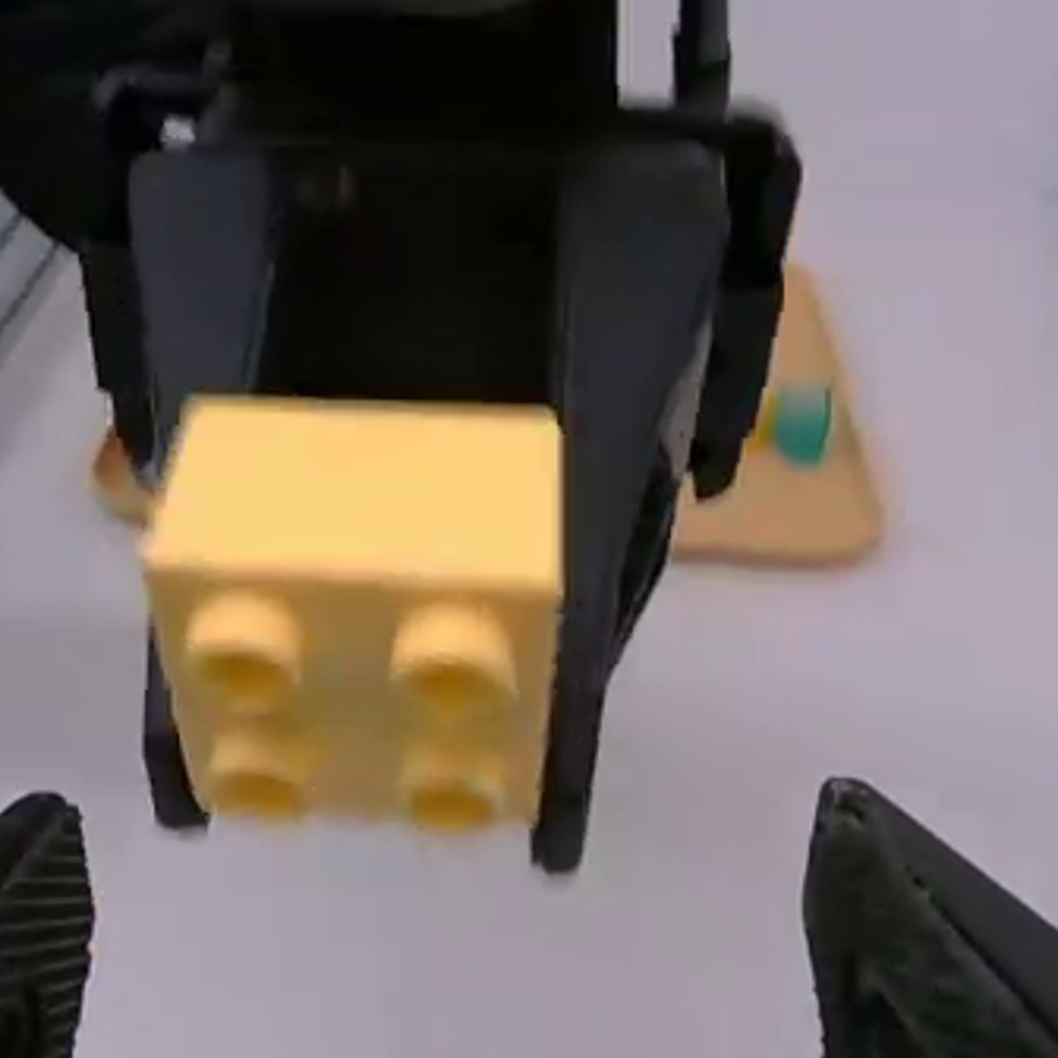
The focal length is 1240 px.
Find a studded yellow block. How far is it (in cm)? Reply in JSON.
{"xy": [351, 558], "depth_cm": 9.2}
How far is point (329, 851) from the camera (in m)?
0.447
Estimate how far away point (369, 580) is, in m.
0.091
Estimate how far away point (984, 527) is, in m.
0.586
